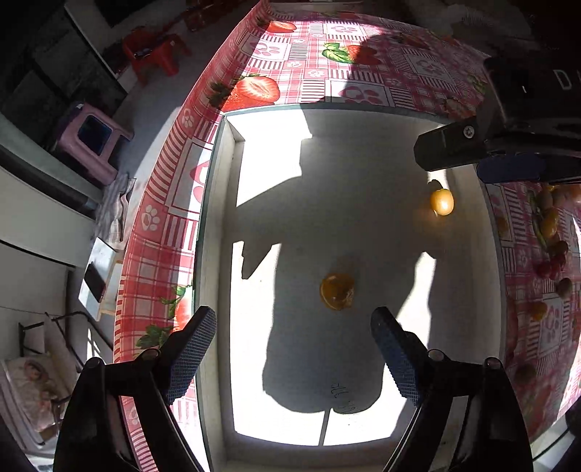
Distance from camera: which is greater, the spot at pixel (188, 377) or the spot at pixel (318, 238)?
the spot at pixel (318, 238)

How far away does the spot at pixel (214, 225) sit from the point where this was shot, in cm?
14.8 centimeters

Next: the spot at pixel (344, 309) or the spot at pixel (175, 106), which is closer to the camera?
the spot at pixel (344, 309)

What distance is the spot at pixel (251, 78) from the camera at, in cm?
21.0 centimeters

Find the depth of the spot at pixel (256, 297). Report lengths in cm.
14.9 centimeters

